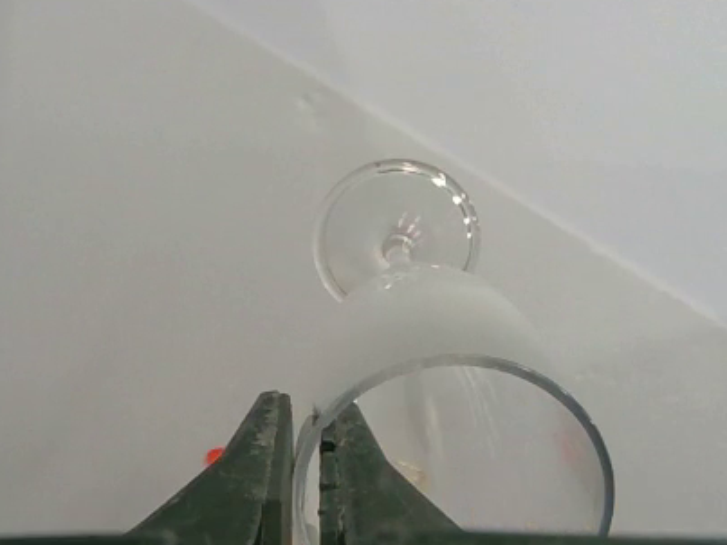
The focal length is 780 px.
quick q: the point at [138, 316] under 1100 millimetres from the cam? Yes.
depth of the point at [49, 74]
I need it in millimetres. About 656 millimetres.
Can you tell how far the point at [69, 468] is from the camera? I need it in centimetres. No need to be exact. About 74 centimetres.
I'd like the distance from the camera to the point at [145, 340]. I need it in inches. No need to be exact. About 29 inches.
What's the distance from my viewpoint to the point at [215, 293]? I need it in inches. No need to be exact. About 29 inches.
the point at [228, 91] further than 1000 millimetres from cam No.
